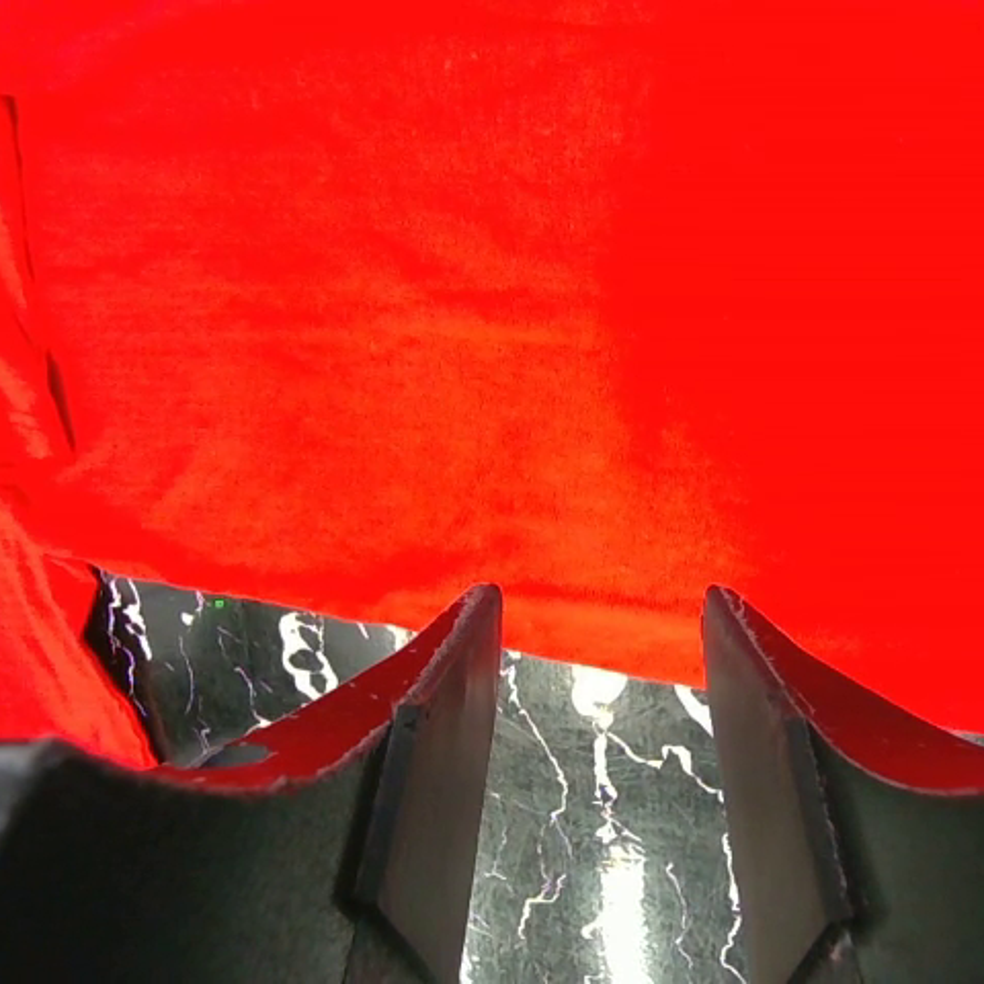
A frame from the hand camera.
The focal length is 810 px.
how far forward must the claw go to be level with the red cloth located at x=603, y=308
That'd be 12.8cm.
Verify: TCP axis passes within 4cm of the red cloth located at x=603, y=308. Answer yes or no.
Yes.
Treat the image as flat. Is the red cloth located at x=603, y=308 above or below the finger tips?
In the image, the red cloth located at x=603, y=308 is above the finger tips.
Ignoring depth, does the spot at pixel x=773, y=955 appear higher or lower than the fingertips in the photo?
In the photo, the spot at pixel x=773, y=955 appears lower than the fingertips.
